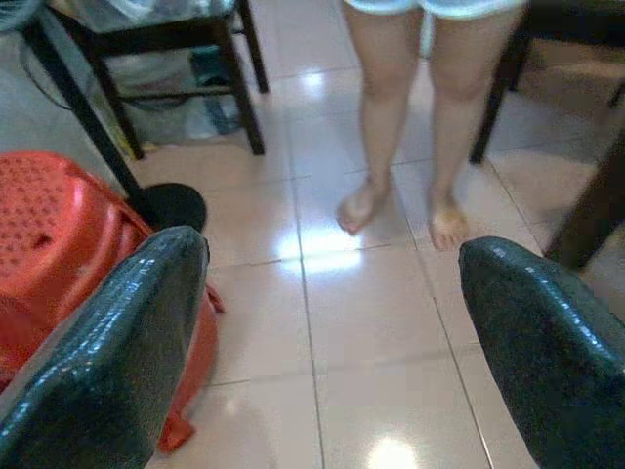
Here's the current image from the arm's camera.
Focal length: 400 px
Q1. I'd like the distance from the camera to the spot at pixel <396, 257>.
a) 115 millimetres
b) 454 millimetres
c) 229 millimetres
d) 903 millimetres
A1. d

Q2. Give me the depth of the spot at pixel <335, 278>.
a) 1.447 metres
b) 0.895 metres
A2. b

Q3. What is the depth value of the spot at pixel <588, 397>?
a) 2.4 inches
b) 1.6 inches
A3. a

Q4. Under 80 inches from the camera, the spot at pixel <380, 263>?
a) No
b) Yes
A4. b

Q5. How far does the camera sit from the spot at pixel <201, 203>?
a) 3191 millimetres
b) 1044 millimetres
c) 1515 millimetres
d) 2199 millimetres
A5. b

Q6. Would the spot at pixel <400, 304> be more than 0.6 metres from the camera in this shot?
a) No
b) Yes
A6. b

